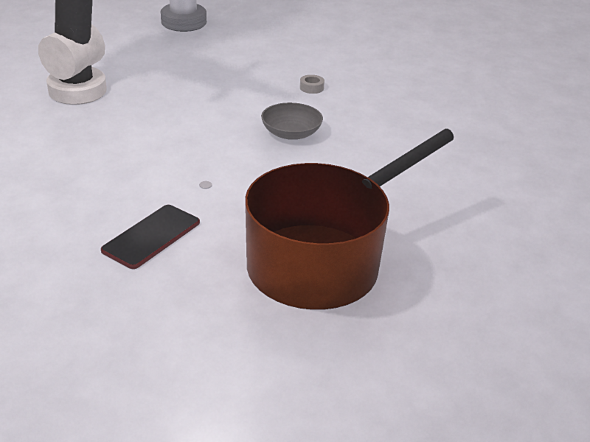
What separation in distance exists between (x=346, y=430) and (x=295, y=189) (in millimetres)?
403

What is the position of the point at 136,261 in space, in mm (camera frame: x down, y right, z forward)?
(59, -229, 1098)

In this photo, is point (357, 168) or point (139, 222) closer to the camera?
point (139, 222)

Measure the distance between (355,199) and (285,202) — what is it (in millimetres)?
106

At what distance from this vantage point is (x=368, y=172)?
134.0cm

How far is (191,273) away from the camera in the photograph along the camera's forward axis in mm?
1095

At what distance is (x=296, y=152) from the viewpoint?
54.51 inches

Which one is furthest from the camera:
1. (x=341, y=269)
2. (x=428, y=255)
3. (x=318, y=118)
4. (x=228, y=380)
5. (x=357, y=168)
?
(x=318, y=118)

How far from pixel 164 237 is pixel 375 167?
41.5cm

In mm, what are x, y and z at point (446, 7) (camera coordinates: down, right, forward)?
(-566, 402, 2025)

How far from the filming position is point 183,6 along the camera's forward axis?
179.9 centimetres

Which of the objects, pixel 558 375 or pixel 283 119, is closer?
pixel 558 375

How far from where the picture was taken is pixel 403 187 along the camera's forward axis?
1.304 metres

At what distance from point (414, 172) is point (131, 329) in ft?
1.950

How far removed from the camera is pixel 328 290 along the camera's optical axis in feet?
3.364

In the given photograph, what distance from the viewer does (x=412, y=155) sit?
114.0cm

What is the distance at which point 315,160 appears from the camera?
4.476 ft
